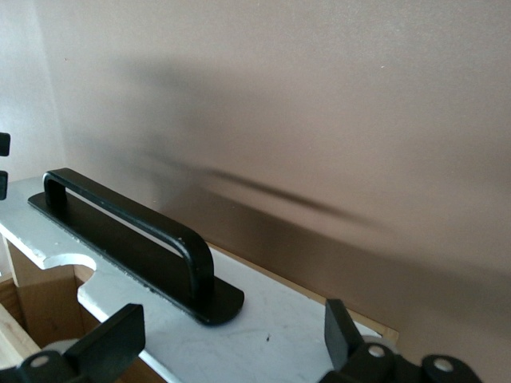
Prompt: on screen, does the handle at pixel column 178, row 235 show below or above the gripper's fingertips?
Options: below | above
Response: above

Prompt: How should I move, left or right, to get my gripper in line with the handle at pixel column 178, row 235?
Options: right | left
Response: left

